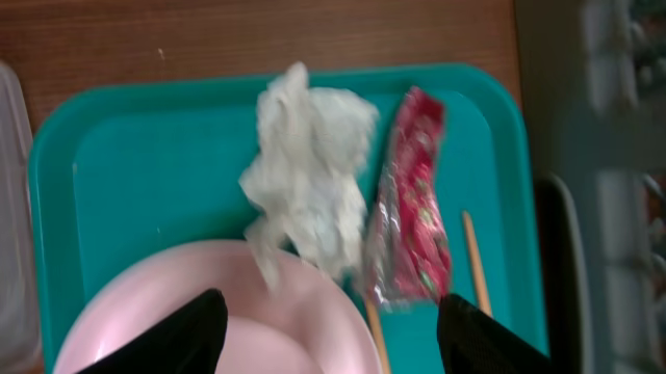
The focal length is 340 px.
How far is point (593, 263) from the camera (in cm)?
20.0
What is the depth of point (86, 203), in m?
0.209
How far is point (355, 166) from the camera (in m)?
0.195
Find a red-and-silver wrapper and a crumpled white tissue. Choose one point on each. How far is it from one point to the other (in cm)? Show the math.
Red-and-silver wrapper: pixel (411, 208), depth: about 20.8 cm
Crumpled white tissue: pixel (312, 166), depth: about 19.2 cm
Difference across the image: about 6.4 cm
Depth difference = 20.8 - 19.2 = 1.6 cm
Distance = sqrt(difference across the image^2 + depth difference^2) = sqrt(6.4^2 + 1.6^2) = 6.6 cm
